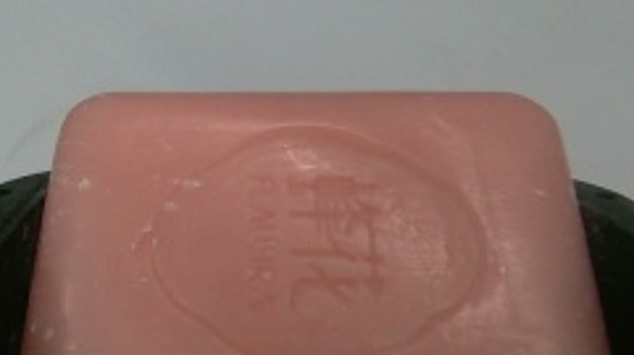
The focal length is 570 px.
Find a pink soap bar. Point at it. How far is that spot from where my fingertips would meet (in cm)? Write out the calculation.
Where the fingertips would meet: pixel (291, 217), depth ≈ 11.2 cm
Pink soap bar: pixel (314, 293), depth ≈ 7.2 cm
Ahead = object depth - fingertip depth = 7.2 - 11.2 = -4.0 cm
Right of the fingertips ≈ 0.0 cm
Down from the fingertips ≈ 0.7 cm
Total distance = √(ahead² + right² + down²) = √((-4.0)² + 0.0² + 0.7²) = 4.1 cm
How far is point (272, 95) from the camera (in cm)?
8.6
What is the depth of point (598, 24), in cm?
19.8
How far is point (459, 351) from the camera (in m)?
0.069
